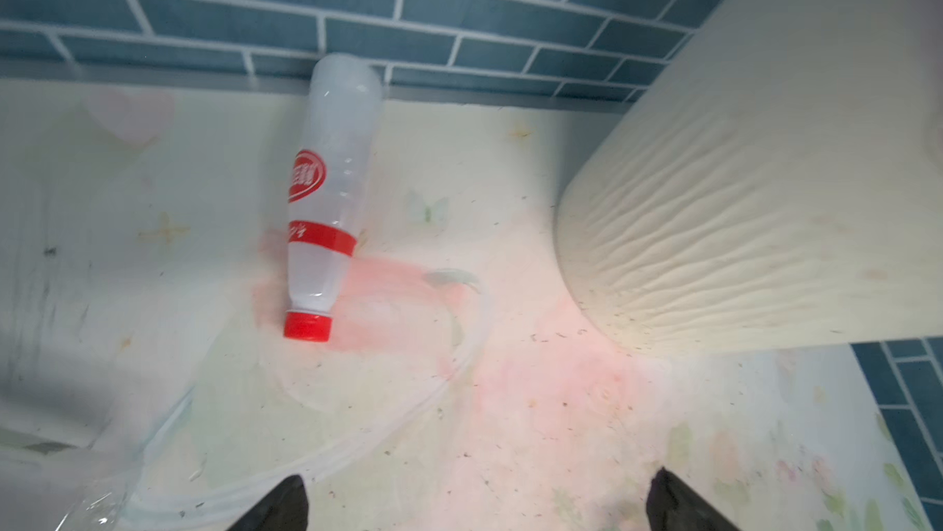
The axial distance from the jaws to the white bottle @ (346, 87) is 24 centimetres.
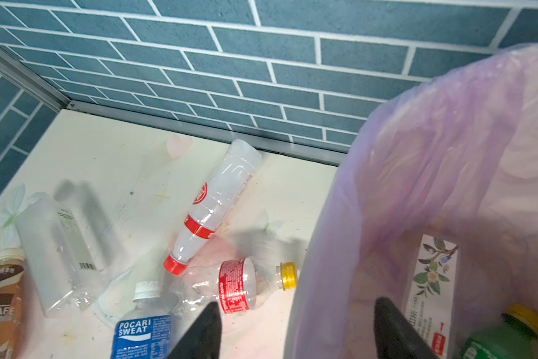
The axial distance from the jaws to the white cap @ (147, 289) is 21 centimetres.
